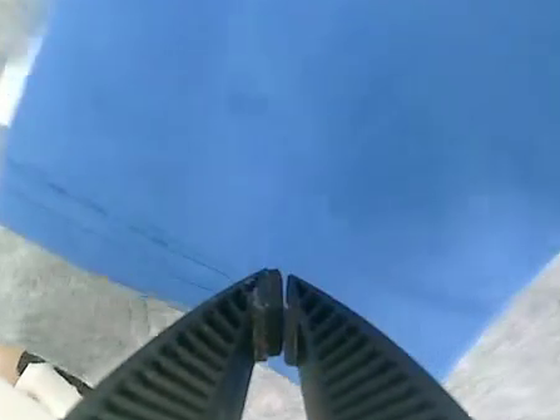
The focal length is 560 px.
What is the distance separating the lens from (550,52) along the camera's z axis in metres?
0.19

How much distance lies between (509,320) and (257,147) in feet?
0.47

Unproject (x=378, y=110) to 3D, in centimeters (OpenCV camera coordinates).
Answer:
(3.6, -3.6, 20.4)

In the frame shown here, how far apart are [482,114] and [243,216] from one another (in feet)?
0.32

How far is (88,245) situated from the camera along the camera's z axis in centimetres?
23.2

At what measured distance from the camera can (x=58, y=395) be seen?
260 mm

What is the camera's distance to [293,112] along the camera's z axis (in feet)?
0.68

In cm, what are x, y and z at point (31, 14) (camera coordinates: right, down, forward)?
(-8.8, -7.0, 20.7)

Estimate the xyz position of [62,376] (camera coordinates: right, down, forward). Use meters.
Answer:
(-0.098, 0.075, 0.266)

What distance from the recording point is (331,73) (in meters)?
0.20

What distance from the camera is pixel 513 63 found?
0.638ft

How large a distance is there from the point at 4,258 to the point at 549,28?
9.07 inches

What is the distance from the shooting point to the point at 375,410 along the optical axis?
0.295 feet

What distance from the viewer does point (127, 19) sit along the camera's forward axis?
0.645 feet

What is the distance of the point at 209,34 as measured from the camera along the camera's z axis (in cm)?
19.7

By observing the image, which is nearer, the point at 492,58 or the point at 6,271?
the point at 492,58

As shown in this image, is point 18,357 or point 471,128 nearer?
point 471,128

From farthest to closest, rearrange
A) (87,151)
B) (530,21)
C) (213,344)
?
(87,151), (530,21), (213,344)

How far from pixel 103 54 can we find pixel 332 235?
10.7cm

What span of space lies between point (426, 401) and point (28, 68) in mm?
182

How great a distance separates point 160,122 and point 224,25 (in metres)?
0.04

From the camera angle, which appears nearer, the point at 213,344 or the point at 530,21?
the point at 213,344

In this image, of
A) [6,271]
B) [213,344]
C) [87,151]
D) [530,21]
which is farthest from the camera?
[6,271]
